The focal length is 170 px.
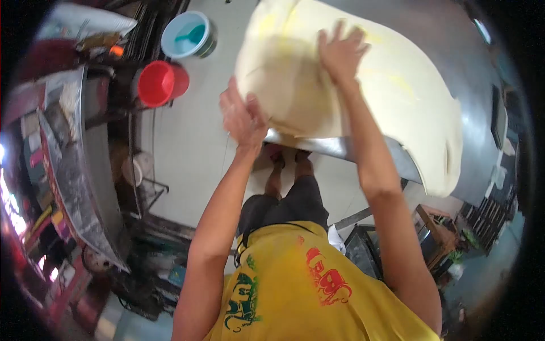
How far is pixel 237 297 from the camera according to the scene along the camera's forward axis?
0.680 ft

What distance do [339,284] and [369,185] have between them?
0.178 meters

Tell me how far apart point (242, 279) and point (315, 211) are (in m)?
0.423

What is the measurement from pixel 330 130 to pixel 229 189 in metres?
0.254

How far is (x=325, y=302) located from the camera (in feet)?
0.566

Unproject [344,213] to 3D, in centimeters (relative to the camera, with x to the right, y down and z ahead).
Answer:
(80.6, 41.6, 158.0)

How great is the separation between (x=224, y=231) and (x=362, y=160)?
0.279 meters

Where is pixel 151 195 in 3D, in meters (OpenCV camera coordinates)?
(-1.123, 0.230, 1.459)

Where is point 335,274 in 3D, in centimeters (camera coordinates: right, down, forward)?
(10.2, 14.6, 20.0)

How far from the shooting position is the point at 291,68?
0.312 metres

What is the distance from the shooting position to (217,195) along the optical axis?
310 mm

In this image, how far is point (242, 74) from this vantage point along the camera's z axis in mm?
303

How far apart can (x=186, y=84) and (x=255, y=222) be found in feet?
3.600

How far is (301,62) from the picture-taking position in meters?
0.310

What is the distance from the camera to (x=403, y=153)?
1.314 feet

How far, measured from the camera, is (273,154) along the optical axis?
128.1 centimetres

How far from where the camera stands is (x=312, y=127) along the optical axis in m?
0.362
